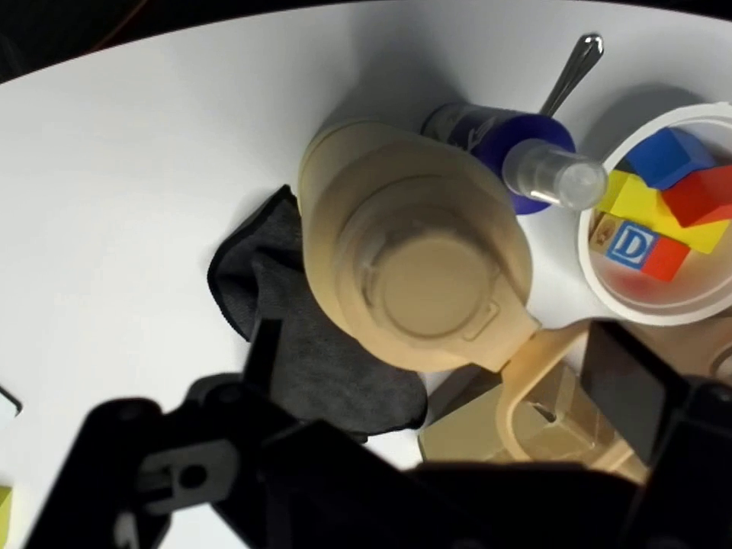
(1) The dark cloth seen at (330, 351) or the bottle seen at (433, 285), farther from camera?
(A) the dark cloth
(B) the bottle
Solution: (A)
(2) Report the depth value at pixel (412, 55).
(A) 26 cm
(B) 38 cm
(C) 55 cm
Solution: (B)
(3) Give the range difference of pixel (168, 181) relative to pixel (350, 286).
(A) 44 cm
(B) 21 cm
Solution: (B)
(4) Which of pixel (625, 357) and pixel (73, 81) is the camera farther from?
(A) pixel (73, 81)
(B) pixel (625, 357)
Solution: (A)
